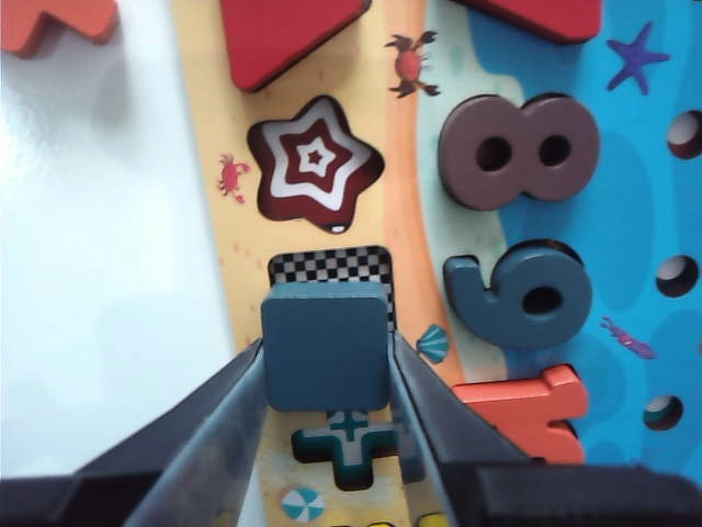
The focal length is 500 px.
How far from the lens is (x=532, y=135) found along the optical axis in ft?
0.424

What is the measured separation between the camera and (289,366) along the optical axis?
0.114 meters

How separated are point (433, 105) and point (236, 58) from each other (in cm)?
5.2

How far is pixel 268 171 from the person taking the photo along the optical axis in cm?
14.0

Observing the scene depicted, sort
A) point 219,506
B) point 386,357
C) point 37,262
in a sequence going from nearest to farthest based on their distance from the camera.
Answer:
1. point 219,506
2. point 386,357
3. point 37,262

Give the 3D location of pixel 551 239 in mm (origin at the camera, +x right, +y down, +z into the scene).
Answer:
(56, -6, 145)

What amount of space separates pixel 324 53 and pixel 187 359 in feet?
0.316

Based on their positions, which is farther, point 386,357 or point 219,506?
point 386,357

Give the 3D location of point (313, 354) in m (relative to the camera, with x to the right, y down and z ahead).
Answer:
(-0.010, 0.021, 0.114)

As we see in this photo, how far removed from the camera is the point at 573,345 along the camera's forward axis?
155 mm

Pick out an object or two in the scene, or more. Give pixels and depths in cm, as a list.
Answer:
- cube [327, 346]: 11.3 cm

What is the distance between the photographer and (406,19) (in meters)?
0.127

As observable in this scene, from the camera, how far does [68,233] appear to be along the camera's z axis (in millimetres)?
135

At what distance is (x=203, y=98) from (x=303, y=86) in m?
0.026

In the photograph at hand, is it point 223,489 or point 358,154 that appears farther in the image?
point 358,154

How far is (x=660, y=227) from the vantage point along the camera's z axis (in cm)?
14.6

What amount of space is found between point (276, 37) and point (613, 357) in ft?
0.443

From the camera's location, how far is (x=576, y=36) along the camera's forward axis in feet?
0.408
